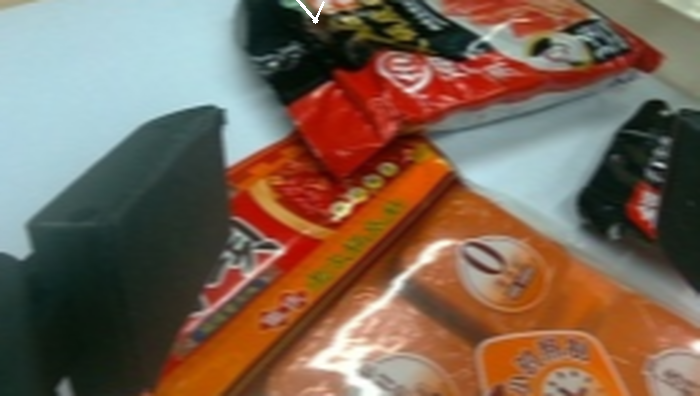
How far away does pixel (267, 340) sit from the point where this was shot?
I'd estimate 20.6 centimeters.
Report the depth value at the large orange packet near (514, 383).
Approximately 19.6 centimeters.
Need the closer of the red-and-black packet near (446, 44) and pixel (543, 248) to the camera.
Should be pixel (543, 248).
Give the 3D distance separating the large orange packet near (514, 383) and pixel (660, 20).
Best guess: 27.3 centimeters.
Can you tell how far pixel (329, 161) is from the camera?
The camera is 26.4 centimeters from pixel (329, 161).
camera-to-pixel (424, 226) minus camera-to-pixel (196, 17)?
-12.0 centimeters, approximately.
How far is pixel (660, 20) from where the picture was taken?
It's about 35.0 centimeters away.
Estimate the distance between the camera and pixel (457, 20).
Roughly 34.3 centimeters.
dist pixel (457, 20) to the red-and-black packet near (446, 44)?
The distance is about 2.4 centimeters.
